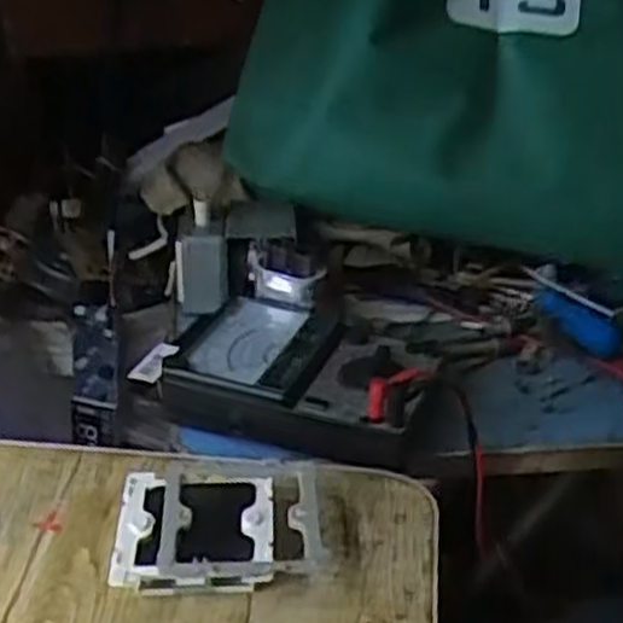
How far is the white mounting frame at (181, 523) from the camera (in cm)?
51.1
